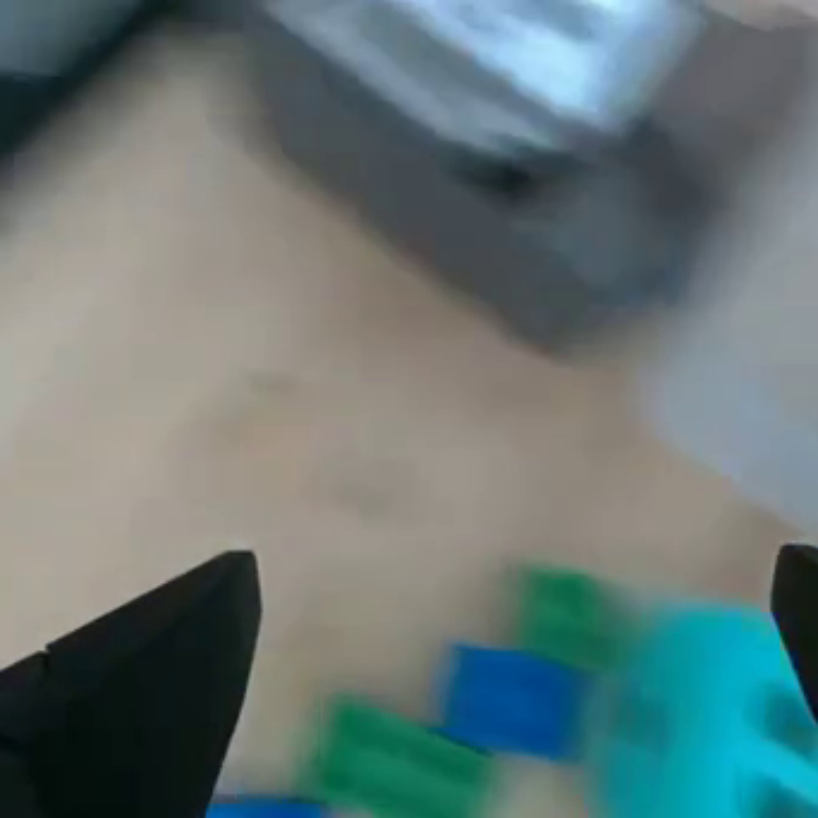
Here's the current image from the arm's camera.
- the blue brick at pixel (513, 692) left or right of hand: Right.
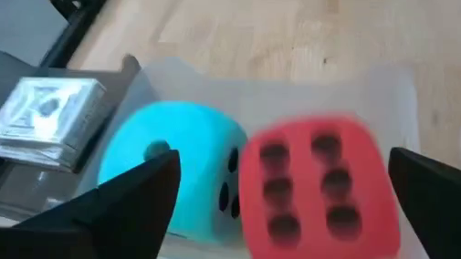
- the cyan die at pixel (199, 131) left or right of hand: Left.
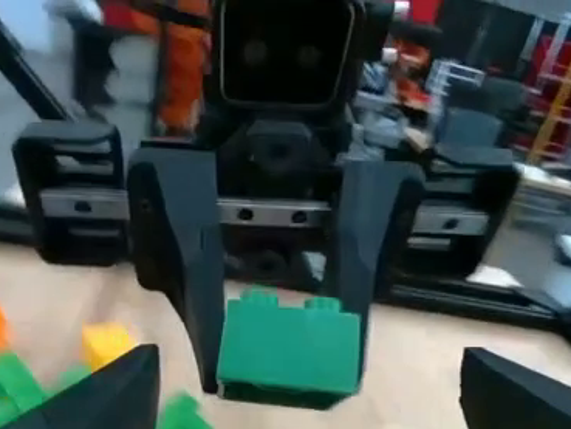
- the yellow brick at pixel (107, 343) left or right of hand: Left.
